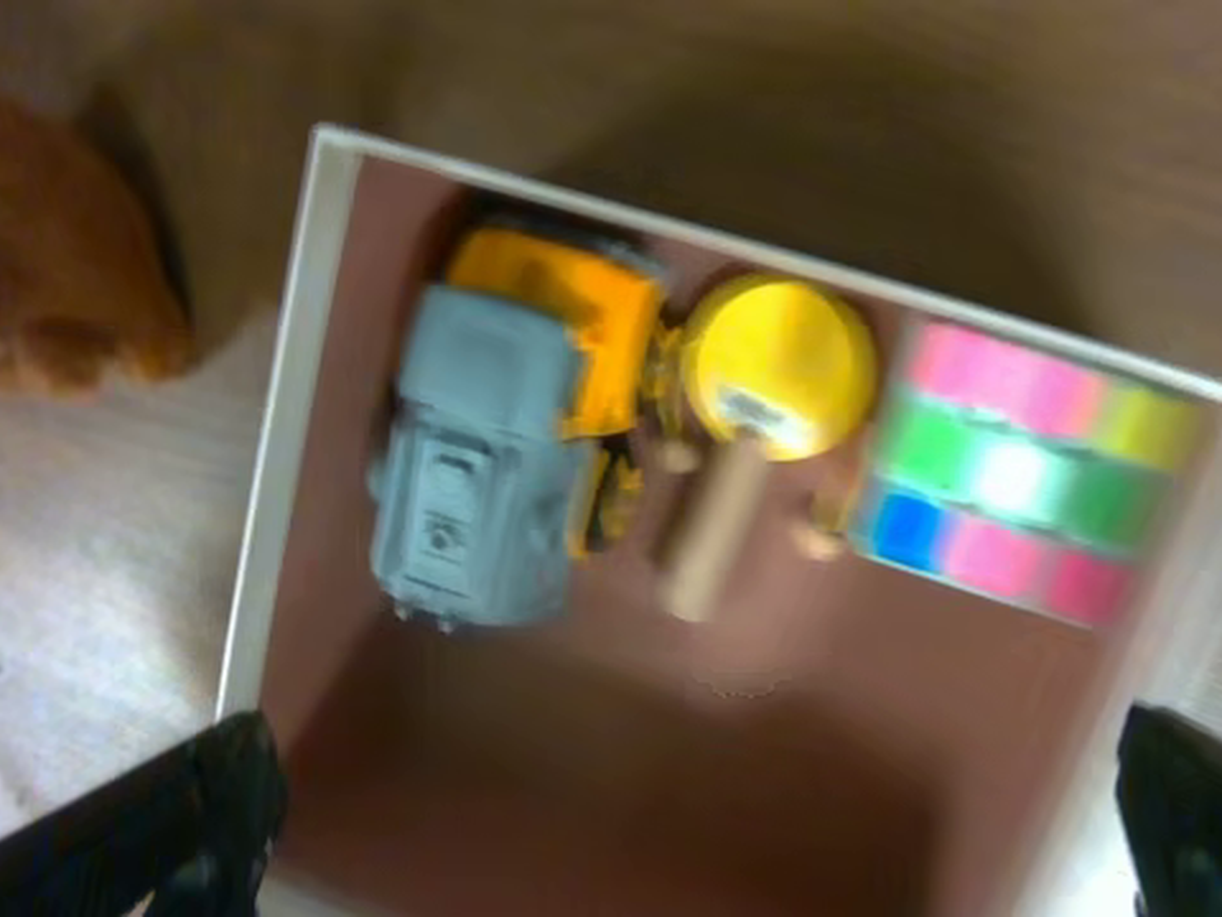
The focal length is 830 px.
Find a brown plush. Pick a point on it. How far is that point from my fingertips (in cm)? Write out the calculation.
Where the fingertips would meet: at (675, 758), depth ≈ 9.5 cm
Brown plush: at (26, 301), depth ≈ 23.0 cm
Ahead = object depth − fingertip depth = 23.0 − 9.5 = 13.5 cm
Right of the fingertips ≈ -18.3 cm
Down from the fingertips ≈ -7.8 cm
Total distance = √(ahead² + right² + down²) = √(13.5² + (-18.3)² + (-7.8)²) = 24.0 cm
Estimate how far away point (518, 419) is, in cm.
19.0
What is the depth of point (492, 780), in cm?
28.1
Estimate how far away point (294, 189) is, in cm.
26.9
